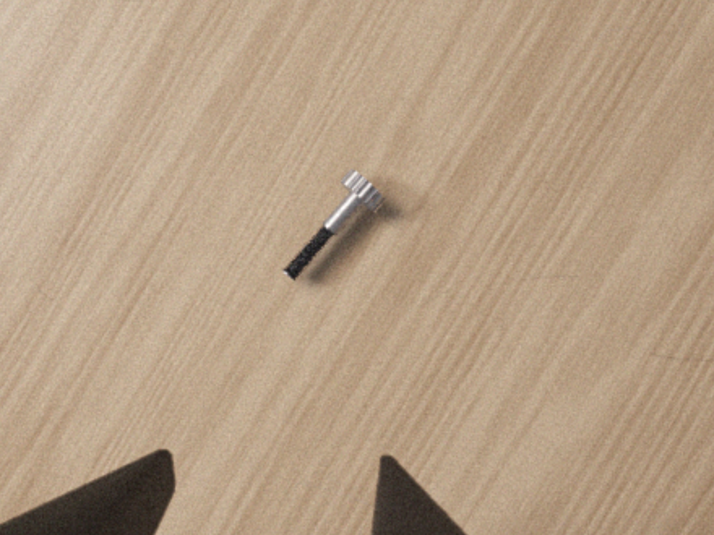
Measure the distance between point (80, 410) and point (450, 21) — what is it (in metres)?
0.17

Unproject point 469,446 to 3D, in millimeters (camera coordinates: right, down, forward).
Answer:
(36, 58, 231)

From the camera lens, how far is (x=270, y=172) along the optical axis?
23.3cm

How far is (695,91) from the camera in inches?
9.14

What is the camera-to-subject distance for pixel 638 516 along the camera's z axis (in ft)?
0.75

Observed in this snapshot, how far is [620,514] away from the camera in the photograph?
230 millimetres

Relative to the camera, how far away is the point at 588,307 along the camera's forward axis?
23.1cm

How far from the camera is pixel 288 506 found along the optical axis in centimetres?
23.1

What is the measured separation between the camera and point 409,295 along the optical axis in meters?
0.23

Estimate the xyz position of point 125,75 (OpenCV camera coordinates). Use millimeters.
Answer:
(-71, -59, 235)

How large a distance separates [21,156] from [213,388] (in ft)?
0.30

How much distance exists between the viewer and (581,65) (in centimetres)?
23.3

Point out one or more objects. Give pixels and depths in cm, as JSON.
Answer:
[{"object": "bolt", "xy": [338, 219], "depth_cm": 22.3}]
